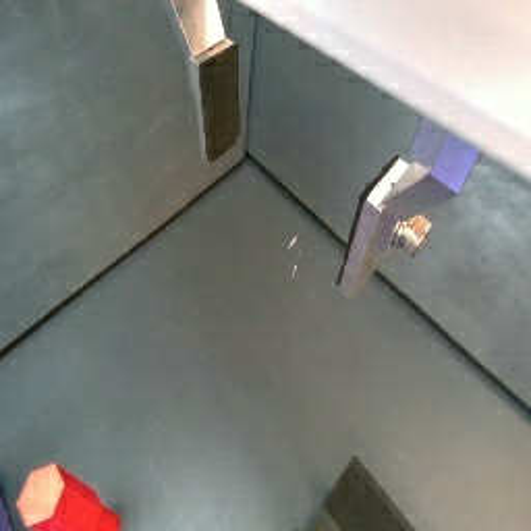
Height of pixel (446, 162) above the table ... 22.7 cm
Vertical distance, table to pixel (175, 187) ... 2.1 cm
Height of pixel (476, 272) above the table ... 4.6 cm
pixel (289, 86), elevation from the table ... 7.5 cm
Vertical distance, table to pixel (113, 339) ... 0.0 cm
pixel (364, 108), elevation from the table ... 9.3 cm
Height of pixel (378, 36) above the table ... 25.4 cm
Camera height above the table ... 28.5 cm
